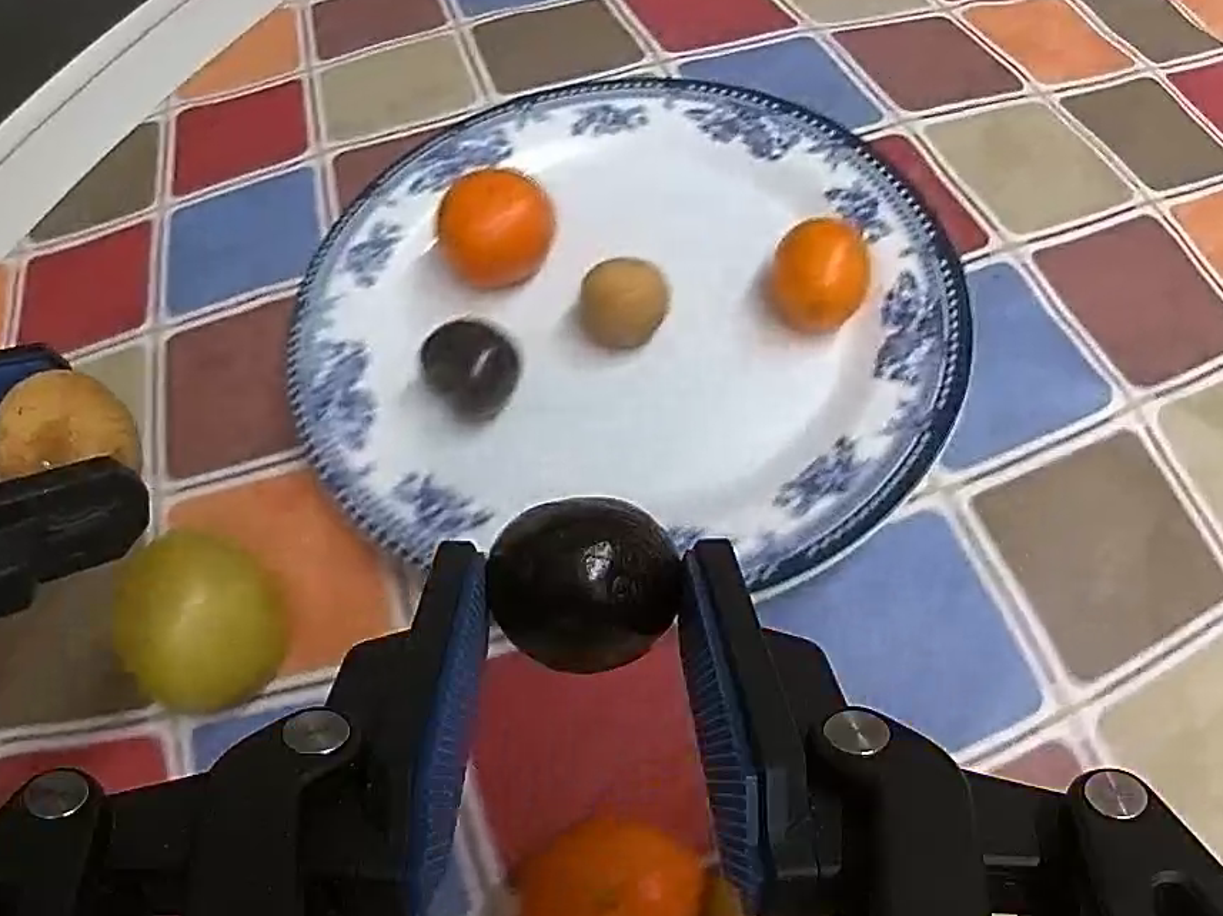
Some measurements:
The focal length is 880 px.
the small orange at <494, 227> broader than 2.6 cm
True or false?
True.
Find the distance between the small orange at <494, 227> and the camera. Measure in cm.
~27.5 cm.
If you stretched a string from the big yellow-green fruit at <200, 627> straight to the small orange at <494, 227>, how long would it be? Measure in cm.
~14.9 cm.
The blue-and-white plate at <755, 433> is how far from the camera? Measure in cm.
~25.0 cm.
